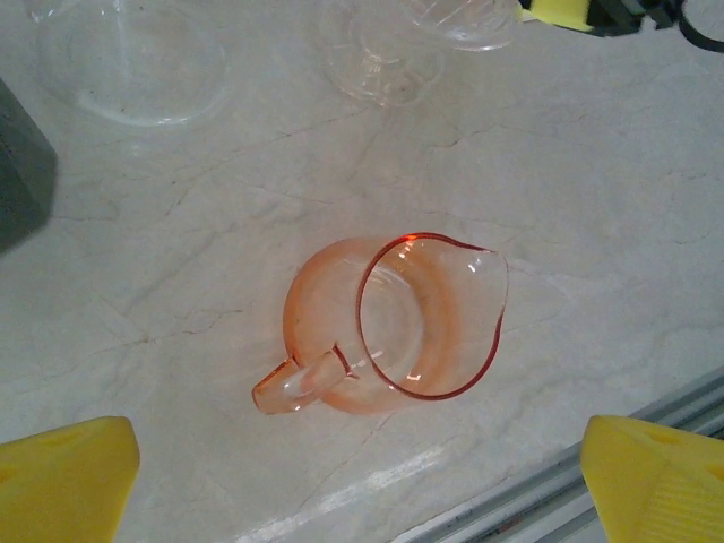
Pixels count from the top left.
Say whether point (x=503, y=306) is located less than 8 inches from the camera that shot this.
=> no
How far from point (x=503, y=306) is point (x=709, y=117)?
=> around 13.8 inches
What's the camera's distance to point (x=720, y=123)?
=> around 18.2 inches
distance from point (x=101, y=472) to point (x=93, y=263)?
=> around 7.0 inches
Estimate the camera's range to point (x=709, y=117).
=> around 18.0 inches
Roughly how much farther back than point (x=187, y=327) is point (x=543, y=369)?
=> around 3.2 inches
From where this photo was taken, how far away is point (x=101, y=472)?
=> around 3.2 inches
